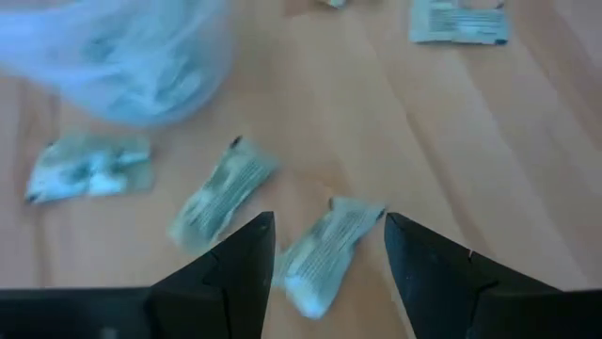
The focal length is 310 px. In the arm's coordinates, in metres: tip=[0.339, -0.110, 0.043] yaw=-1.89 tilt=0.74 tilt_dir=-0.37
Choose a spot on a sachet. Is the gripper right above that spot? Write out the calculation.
Sachet: pixel (324, 254)
Spot straight below the gripper: (323, 239)
Offset right in the image ~ 0.000 m
Offset up in the image ~ -0.007 m
Image right, in the arm's axes = (cos(yaw), sin(yaw)) = (cos(-1.89), sin(-1.89)) = (-0.314, -0.949)
Image up, in the arm's axes = (-sin(yaw), cos(yaw)) = (0.949, -0.314)
Move = offset right * image right + offset up * image up = 0.000 * (-0.314, -0.949) + (-0.007) * (0.949, -0.314) = (-0.007, 0.002) m
Target = tip + move = (0.339, -0.110) + (-0.007, 0.002) = (0.332, -0.108) m
Distance to move = sqrt((-0.007)**2 + 0.002**2) = 0.007 m
Lined up (within 0.02 m)? 0.007 < 0.02, so yes
